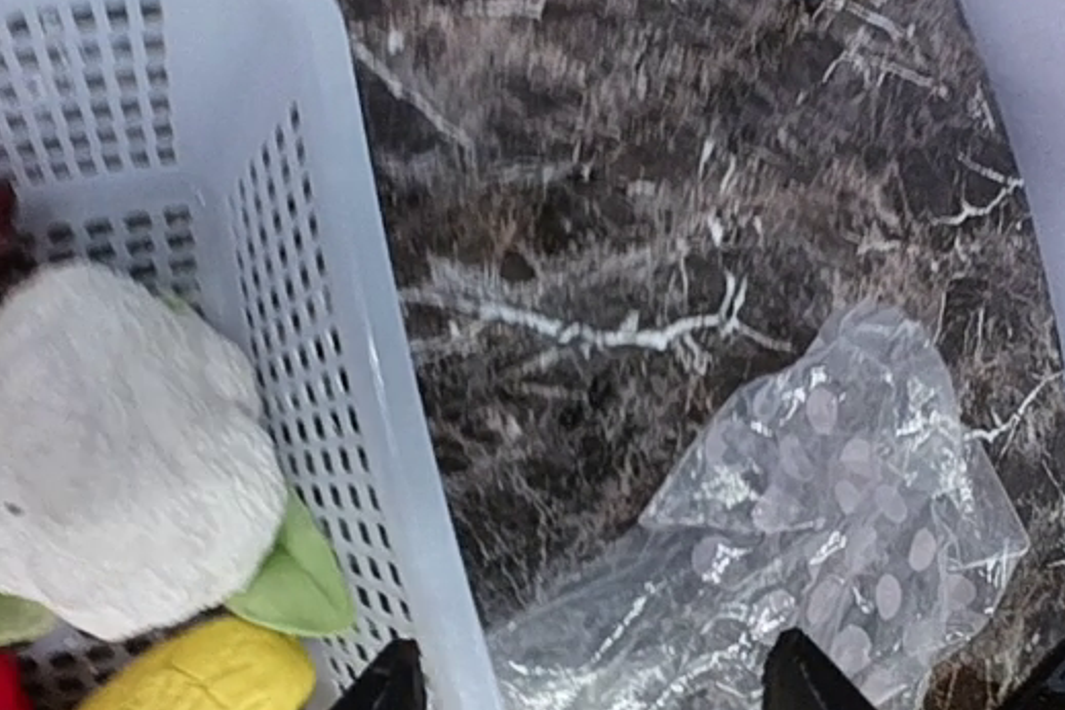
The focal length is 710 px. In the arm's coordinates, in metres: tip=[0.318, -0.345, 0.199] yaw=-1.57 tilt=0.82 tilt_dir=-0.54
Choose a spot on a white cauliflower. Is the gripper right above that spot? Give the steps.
White cauliflower: at (109, 458)
Where the gripper would land: (446, 596)
Gap right in the image ≈ -0.084 m
Gap up in the image ≈ 0.029 m
Image right, in the arm's axes = (cos(yaw), sin(yaw)) = (cos(-1.57), sin(-1.57)) = (0.001, -1.000)
Image up, in the arm's axes = (-sin(yaw), cos(yaw)) = (1.000, 0.001)
Move = gap right × image right + gap up × image up = -0.084 × (0.001, -1.000) + 0.029 × (1.000, 0.001) = (0.029, 0.084) m
Target = tip + move = (0.318, -0.345) + (0.029, 0.084) = (0.347, -0.261) m
Length of the move = √(0.029² + 0.084²) = 0.089 m
Lined up (within 0.02 m)? 0.089 ≥ 0.02, so no
